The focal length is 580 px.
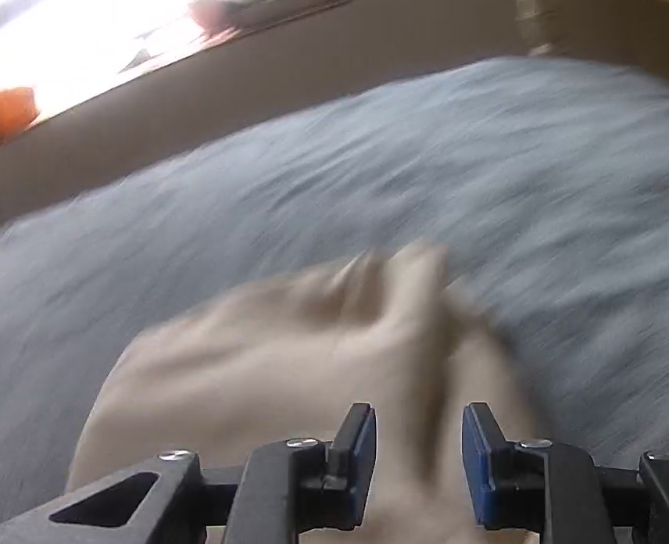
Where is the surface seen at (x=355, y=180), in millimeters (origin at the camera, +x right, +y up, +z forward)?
(18, 85, 535)

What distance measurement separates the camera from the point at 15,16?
201.3 cm

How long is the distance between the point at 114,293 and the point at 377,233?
0.263 metres

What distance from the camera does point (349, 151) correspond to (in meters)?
0.601

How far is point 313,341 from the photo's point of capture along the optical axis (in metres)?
0.283

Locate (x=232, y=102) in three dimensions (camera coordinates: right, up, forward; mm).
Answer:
(-295, 472, 1564)

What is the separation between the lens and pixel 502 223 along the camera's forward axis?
0.387 meters

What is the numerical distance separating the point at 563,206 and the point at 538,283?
0.087 meters

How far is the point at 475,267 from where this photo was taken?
0.356 m

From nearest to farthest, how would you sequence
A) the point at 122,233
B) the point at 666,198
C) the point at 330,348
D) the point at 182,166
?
the point at 330,348
the point at 666,198
the point at 122,233
the point at 182,166

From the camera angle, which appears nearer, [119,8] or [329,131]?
[329,131]

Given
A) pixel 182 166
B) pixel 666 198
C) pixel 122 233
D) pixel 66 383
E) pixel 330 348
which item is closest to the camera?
pixel 330 348

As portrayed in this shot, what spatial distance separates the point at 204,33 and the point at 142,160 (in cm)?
41.1

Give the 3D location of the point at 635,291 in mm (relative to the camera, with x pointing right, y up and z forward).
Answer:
(162, -10, 283)

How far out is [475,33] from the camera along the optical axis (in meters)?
1.454

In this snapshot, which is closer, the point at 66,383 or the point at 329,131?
the point at 66,383

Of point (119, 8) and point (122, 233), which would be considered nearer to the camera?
point (122, 233)

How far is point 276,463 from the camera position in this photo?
0.281ft

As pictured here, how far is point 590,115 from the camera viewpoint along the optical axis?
0.493 meters

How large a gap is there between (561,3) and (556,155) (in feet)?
3.999

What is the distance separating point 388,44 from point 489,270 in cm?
129.5

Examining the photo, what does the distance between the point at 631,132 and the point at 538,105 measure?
12.8 centimetres

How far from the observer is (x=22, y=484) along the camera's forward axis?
33.6 centimetres
